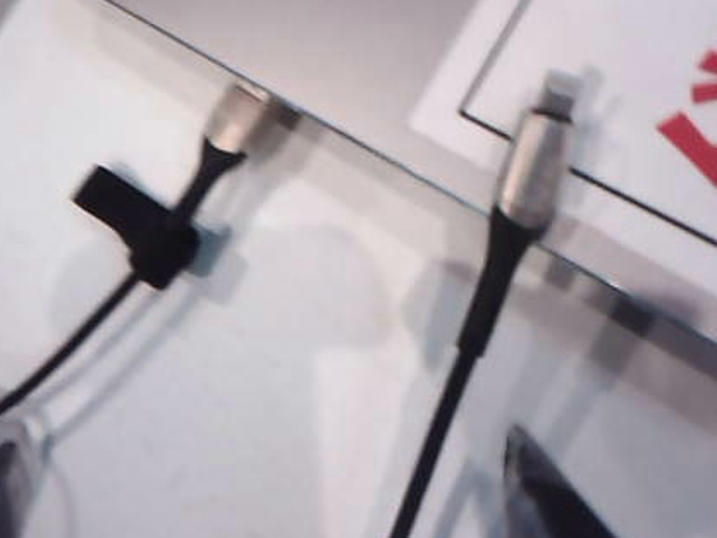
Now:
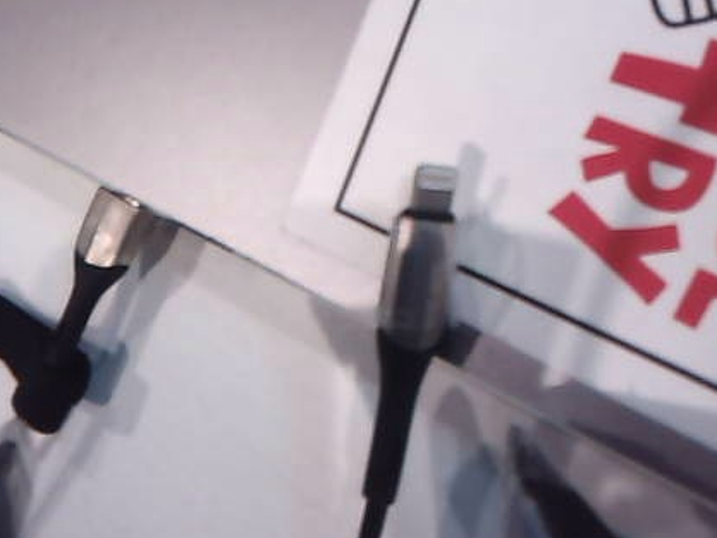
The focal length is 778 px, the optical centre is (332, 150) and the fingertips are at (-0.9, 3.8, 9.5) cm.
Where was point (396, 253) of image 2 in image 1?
[520, 142]
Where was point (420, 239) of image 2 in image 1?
[542, 133]
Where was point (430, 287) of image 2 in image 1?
[545, 176]
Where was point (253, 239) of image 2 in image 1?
[378, 132]
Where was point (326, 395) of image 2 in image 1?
[415, 283]
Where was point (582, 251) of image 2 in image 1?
[682, 162]
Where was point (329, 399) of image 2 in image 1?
[417, 287]
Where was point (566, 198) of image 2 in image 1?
[674, 117]
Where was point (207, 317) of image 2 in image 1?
[310, 210]
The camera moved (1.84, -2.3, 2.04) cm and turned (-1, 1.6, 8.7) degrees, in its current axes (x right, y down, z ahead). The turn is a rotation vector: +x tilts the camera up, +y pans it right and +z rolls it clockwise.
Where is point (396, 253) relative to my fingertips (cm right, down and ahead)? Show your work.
Match in image 1: (520, 142)
Lens distortion: small
Corrected for the turn = (520, 142) rotated by (1, -1.6, -8.7) degrees = (493, 102)
Disparity in y = 102 − 253 = -151 px
Pixels from centre = 102 − 150 = -48 px
Depth = (focal length × move down − pixels from centre × move ahead) / disparity = (778 × (-2.3) − (-48) × 2.04) / (-151) = (-1789.4 − (-97.92)) / (-151) = -1691.48 / (-151) = 11.2 cm
Right of the camera = (x − centre x) × depth / focal length = (396 − 332) × 11.2 / 778 = 0.9 cm
Down from the camera = (y − centre y) × depth / focal length = (253 − 150) × 11.2 / 778 = 1.5 cm
From the fingertips = (right, down, depth) − fingertips = (0.9, 1.5, 11.2) − (-0.9, 3.8, 9.5) = (1.8, -2.3, 1.7) cm
If I closed now, would that point be between the fingertips? no
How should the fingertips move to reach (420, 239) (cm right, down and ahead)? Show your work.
Match in image 1: (542, 133)
Lens distortion: small
Corrected for the turn = (542, 133) rotated by (1, -1.6, -8.7) degrees = (513, 90)
Disparity in y = 90 − 239 = -149 px
Pixels from centre = 90 − 150 = -60 px
Depth = (focal length × move down − pixels from centre × move ahead) / disparity = (778 × (-2.3) − (-60) × 2.04) / (-149) = (-1789.4 − (-122.4)) / (-149) = -1667 / (-149) = 11.2 cm
Right of the camera = (x − centre x) × depth / focal length = (420 − 332) × 11.2 / 778 = 1.3 cm
Down from the camera = (y − centre y) × depth / focal length = (239 − 150) × 11.2 / 778 = 1.3 cm
From the fingertips = (right, down, depth) − fingertips = (1.3, 1.3, 11.2) − (-0.9, 3.8, 9.5) = (2.2, -2.5, 1.7) cm
If I closed now, would that point be between the fingertips? no
